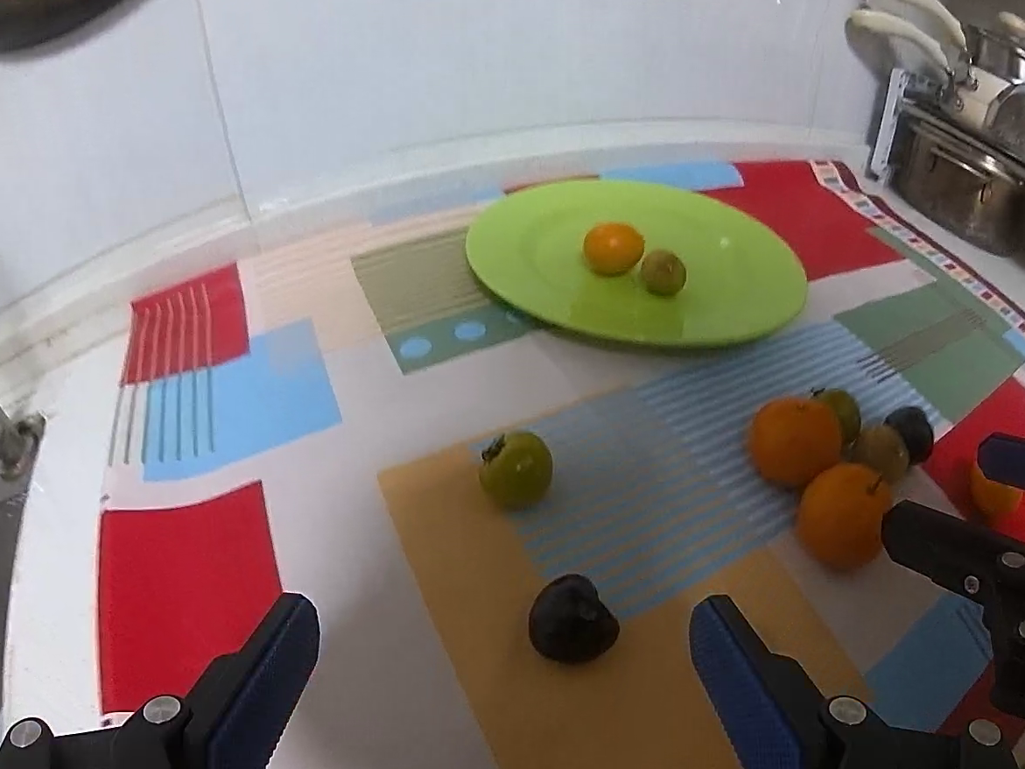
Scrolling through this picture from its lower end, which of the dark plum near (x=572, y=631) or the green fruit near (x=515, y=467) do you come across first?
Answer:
The dark plum
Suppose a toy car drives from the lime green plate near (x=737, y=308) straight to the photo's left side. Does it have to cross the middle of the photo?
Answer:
Yes
